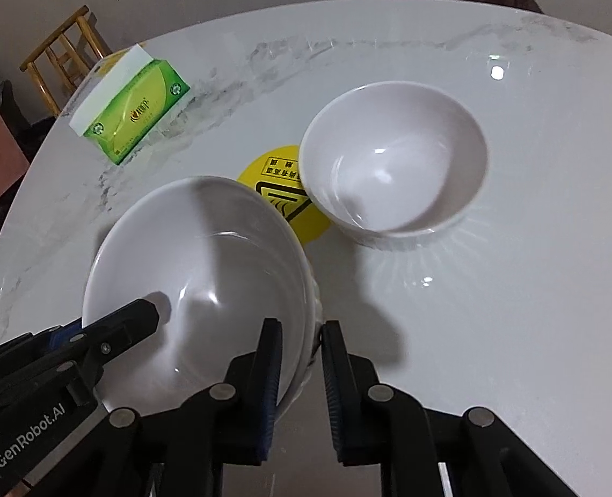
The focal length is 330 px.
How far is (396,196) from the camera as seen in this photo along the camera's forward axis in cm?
23.5

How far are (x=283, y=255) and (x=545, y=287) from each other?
17.6cm

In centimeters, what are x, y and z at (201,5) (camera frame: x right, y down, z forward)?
(-36.3, -85.3, 88.3)

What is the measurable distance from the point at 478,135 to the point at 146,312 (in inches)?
8.06

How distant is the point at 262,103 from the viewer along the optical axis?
315 mm

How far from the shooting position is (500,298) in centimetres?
18.7

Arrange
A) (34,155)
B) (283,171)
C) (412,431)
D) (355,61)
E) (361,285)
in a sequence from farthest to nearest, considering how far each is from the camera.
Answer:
(34,155) > (355,61) > (283,171) > (361,285) > (412,431)

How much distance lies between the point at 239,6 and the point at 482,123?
3.389 ft

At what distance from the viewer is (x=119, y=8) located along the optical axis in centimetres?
88.8

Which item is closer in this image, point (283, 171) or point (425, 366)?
point (425, 366)

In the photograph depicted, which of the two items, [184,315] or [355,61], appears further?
[355,61]

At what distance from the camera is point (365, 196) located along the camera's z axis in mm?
241

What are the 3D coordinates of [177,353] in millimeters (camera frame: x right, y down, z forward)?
(-69, 58, 163)

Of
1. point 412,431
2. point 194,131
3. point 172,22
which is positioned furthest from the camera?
point 172,22

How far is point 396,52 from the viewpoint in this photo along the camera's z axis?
292mm

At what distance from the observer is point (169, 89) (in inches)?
13.53

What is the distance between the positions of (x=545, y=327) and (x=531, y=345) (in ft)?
0.05

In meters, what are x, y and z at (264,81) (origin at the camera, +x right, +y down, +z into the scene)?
(-0.045, -0.183, 0.328)

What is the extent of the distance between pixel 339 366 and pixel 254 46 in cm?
41.0

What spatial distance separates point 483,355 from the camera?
0.18m

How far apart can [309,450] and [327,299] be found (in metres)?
0.10

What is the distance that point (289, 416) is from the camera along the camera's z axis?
0.653 ft

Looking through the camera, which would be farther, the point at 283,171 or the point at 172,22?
the point at 172,22
